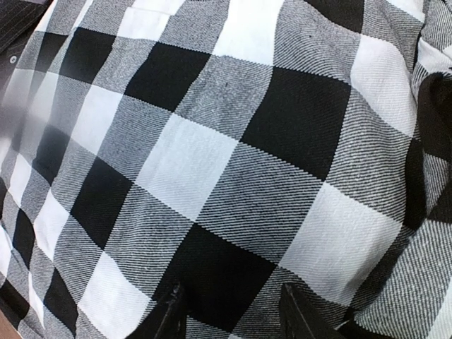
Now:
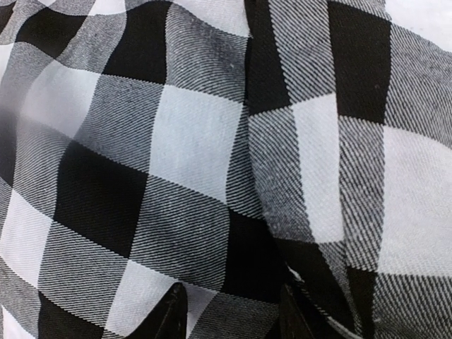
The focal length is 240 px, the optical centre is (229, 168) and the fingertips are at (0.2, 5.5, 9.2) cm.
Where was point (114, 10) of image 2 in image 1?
[252, 57]
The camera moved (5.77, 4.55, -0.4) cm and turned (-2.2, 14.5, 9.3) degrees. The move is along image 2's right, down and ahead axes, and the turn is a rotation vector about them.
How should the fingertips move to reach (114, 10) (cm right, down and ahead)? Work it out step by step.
In image 1: (252, 57)
Lens distortion: too large to triangulate
Estimated depth: about 11.0 cm
Right of the camera: about -6.8 cm
Down from the camera: about -9.4 cm
Offset = (right, down, depth) - fingertips = (-6.8, -9.4, 11.0) - (0.2, 5.5, 9.2) = (-7.0, -14.9, 1.8) cm
Between the fingers? no
